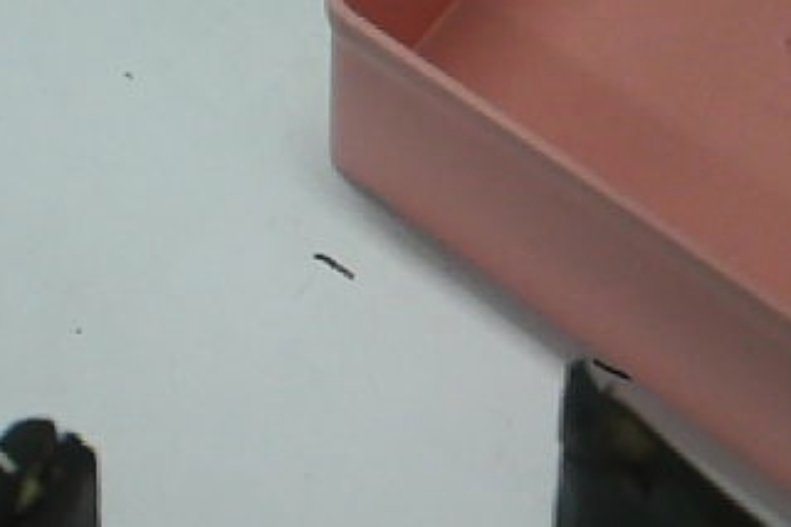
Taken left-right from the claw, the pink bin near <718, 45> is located 15.2 cm right.
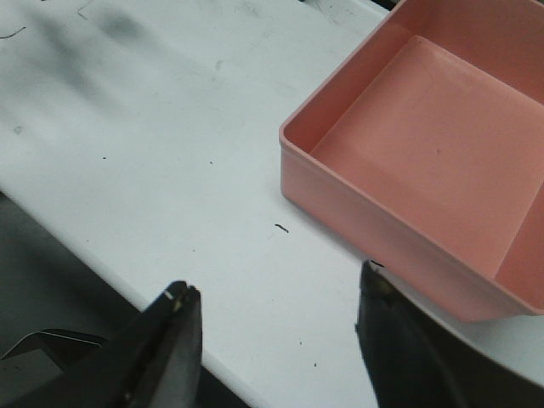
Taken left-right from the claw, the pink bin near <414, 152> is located 15.3 cm right.
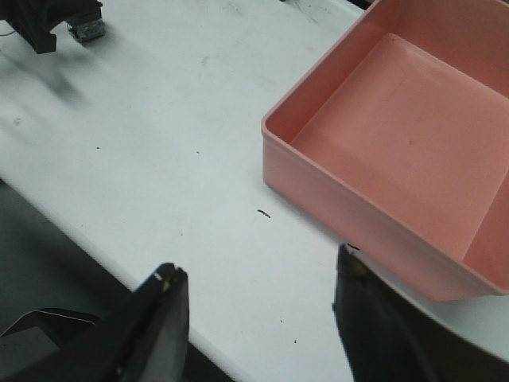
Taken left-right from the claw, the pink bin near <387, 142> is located 15.2 cm right.
